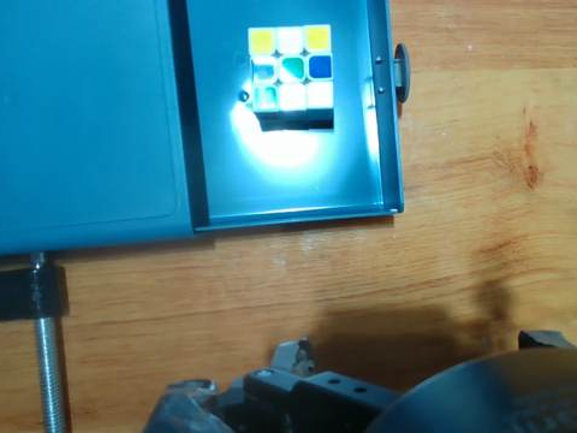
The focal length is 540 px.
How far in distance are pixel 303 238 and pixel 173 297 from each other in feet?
0.366

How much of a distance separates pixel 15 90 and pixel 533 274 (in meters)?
0.389

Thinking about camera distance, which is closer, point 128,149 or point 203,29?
point 128,149

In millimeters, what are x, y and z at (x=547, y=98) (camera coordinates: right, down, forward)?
(200, -91, 412)

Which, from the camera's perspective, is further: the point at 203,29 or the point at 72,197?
the point at 203,29

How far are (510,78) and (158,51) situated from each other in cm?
26.1

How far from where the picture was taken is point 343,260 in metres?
0.424

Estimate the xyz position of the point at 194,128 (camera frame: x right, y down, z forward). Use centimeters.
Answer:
(-6.8, -6.3, 39.6)

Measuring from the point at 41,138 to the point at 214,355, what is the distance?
0.657ft

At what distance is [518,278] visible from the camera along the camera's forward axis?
41.6 centimetres

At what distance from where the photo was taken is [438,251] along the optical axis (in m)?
0.420

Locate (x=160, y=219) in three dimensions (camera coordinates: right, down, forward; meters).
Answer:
(-0.081, 0.002, 0.350)

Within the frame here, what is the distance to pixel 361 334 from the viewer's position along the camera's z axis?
424mm

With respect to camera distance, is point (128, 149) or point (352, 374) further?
point (352, 374)

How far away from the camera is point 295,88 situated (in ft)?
1.179

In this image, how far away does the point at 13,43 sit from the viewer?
35.8cm

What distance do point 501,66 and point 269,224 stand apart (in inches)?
8.49

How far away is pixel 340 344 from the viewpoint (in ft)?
1.393

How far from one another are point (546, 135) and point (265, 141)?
0.713 feet

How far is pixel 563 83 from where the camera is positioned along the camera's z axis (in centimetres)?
41.1

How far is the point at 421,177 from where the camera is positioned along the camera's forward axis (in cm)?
41.9
